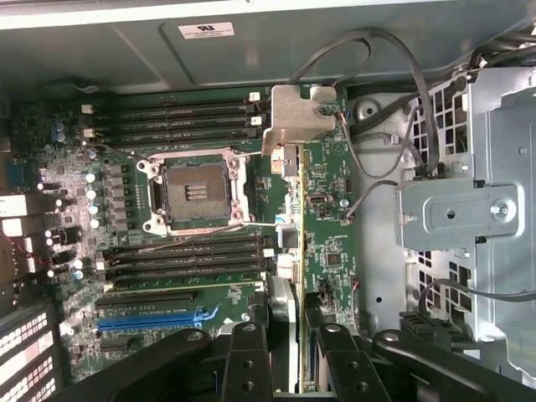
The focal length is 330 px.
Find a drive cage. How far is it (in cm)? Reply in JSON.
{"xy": [453, 213], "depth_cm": 22.9}
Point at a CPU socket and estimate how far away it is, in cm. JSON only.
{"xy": [193, 190], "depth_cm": 29.9}
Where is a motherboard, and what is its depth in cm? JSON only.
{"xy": [331, 242], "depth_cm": 30.8}
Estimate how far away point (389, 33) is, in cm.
20.1
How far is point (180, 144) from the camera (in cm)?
29.7
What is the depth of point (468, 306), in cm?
24.4
